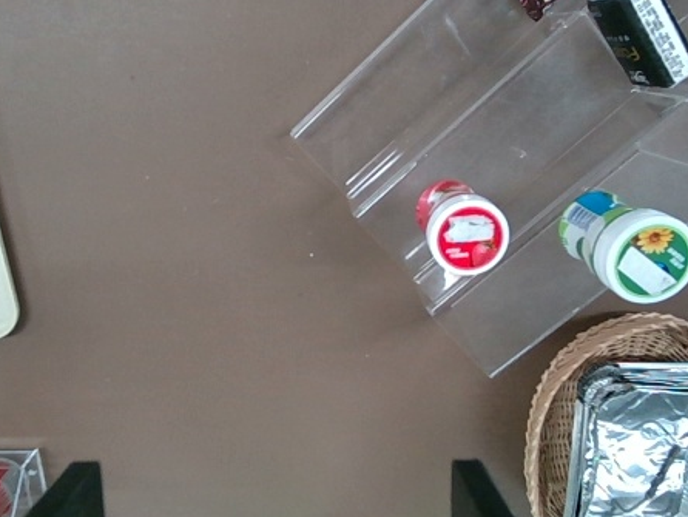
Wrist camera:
Gripper-to-red-lidded bottle alignment offset, please.
1. 11 cm right and 4 cm up
2. 11 cm left and 4 cm down
3. 11 cm left and 4 cm up
4. 11 cm right and 4 cm down
Answer:
1.
Report the distance the green gum lies ahead of the fingertips along the gripper's heading.
1. 19 cm
2. 11 cm
3. 6 cm
Answer:
1.
Is the green gum to your left, gripper-wise?
1. No
2. Yes
Answer:
1.
Estimate how much forward motion is left before the fingertips draw even with the red-lidded bottle.
1. 9 cm
2. 15 cm
3. 5 cm
4. 26 cm
Answer:
4.
